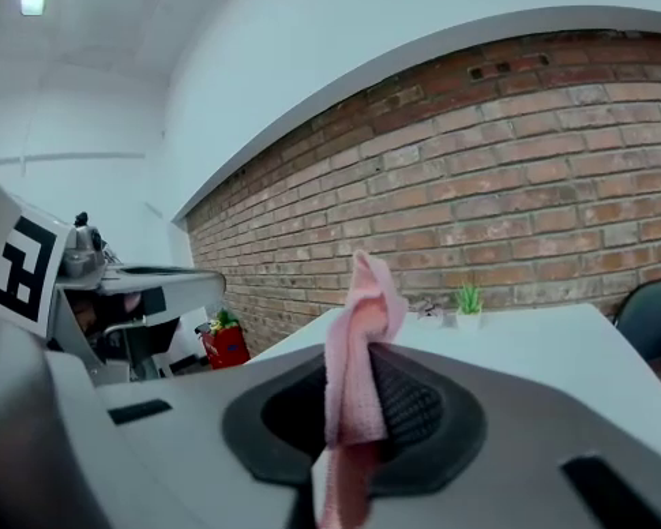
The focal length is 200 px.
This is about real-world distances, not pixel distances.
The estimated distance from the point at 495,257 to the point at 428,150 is 33 centimetres.
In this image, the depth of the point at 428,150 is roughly 45 centimetres.
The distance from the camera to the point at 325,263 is 76 centimetres.
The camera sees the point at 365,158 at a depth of 57 centimetres.
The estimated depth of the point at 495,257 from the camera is 41 centimetres.
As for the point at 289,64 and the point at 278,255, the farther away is the point at 278,255.
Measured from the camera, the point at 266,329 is 116 centimetres away.
